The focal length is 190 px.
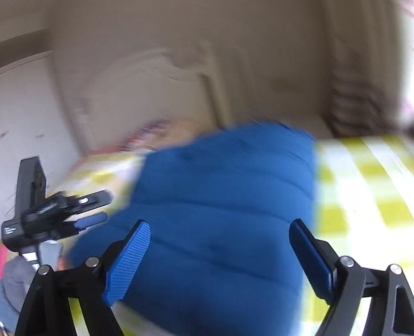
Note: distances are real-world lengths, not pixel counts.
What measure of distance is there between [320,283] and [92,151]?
210.3 centimetres

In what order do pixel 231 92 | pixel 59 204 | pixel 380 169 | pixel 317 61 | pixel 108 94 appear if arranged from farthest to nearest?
pixel 108 94 > pixel 231 92 > pixel 317 61 > pixel 380 169 > pixel 59 204

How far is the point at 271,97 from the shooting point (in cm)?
100.1

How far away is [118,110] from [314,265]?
1604mm

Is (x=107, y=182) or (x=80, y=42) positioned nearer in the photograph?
(x=107, y=182)

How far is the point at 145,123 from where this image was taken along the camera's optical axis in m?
1.360

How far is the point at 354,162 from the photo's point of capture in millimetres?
281

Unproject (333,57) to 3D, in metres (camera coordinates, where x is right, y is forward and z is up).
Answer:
(0.652, 0.744, 0.596)

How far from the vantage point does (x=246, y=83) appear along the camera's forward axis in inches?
39.83

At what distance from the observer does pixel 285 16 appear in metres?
0.729

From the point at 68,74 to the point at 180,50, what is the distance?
134.1cm

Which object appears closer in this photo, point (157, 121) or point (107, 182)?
point (107, 182)

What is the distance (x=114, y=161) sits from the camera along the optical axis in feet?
1.878

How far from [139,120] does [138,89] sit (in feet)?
0.791

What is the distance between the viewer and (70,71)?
141.5 cm

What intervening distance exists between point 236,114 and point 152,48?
72.2cm

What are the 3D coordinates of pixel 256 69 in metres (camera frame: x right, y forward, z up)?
(0.265, 0.950, 0.548)

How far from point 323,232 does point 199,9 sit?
3.997 ft

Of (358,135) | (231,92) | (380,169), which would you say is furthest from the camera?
(231,92)

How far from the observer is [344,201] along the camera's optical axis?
22.1 centimetres

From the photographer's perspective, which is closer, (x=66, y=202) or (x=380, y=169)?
(x=66, y=202)

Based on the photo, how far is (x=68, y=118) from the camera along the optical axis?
1.709 metres

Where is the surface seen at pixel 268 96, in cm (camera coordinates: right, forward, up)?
(34.1, 100.4, 40.9)
